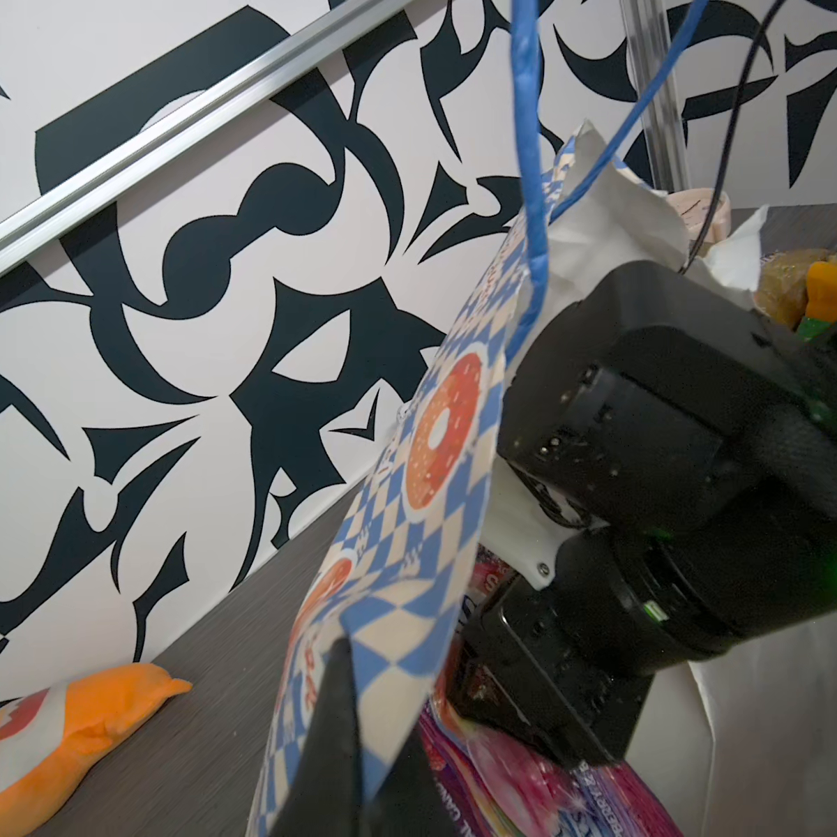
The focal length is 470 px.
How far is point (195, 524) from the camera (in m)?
0.557
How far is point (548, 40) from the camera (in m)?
0.603
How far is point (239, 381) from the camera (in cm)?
54.3
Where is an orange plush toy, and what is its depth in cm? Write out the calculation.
Position in the image: (17, 765)
Edges: (0, 708), (74, 789)
Size in pixels = sqrt((74 - 0)**2 + (789 - 708)**2) = 110 px
Physical size ~ 9.7 cm
Depth = focal length * physical size / size in pixels = 470 * 9.7 / 110 = 41.4 cm
